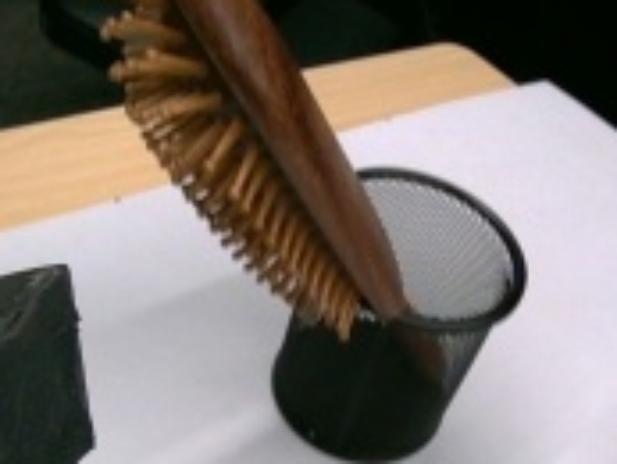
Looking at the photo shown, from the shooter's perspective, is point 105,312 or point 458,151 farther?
point 458,151

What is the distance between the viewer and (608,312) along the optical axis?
44.5cm

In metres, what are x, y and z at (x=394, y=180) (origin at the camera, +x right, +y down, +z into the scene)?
(0.037, -0.022, 0.330)

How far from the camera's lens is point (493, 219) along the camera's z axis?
1.059 ft

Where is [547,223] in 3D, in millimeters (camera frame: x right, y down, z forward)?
(159, -6, 499)

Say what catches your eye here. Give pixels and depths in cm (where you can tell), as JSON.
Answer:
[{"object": "wooden hairbrush", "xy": [251, 133], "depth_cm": 18.5}, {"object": "black mesh cup", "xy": [404, 337]}]

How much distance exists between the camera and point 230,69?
0.176m

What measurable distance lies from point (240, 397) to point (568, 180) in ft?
1.028

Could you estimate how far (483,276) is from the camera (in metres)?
0.325

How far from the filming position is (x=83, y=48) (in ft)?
3.296

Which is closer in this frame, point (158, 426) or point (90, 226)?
point (158, 426)

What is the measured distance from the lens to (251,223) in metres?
0.198

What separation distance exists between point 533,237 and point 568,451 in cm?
16.3

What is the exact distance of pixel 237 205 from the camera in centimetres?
19.1

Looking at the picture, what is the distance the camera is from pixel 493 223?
12.69 inches

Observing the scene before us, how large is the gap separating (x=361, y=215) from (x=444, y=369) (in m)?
0.110

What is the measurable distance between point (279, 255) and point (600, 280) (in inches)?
12.70

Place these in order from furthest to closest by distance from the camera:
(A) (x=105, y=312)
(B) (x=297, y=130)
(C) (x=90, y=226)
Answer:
(C) (x=90, y=226)
(A) (x=105, y=312)
(B) (x=297, y=130)
